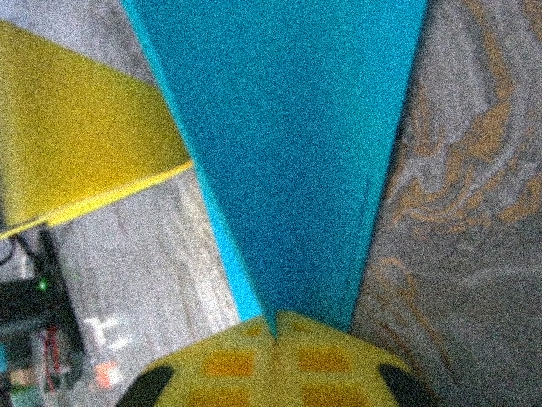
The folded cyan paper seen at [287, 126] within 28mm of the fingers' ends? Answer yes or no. No.
